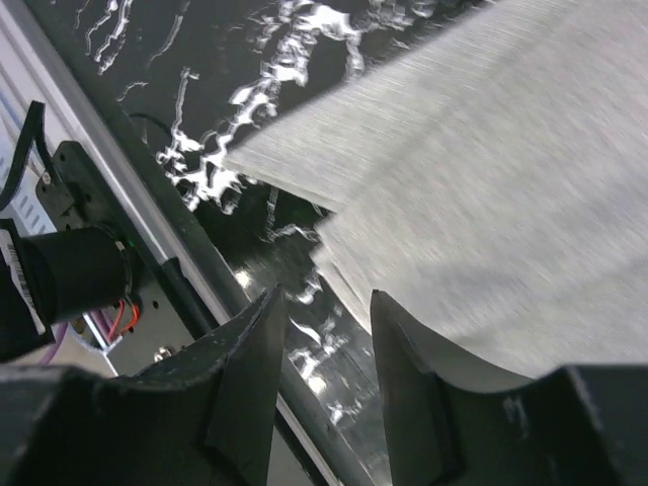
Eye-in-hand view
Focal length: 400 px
### Along the viewing direction, how far away is pixel (x=482, y=144)? Measure in mm.
About 189 mm.

### Is the separation between pixel (x=506, y=226) and the camera under 250 mm? True or false?
true

### Give the depth of pixel (x=279, y=160) relative to the camera. Measure in mm.
Somewhere near 222 mm.

### how far away is pixel (x=351, y=246) from the camera in this shot
Measure in mm.
I'd say 228 mm.

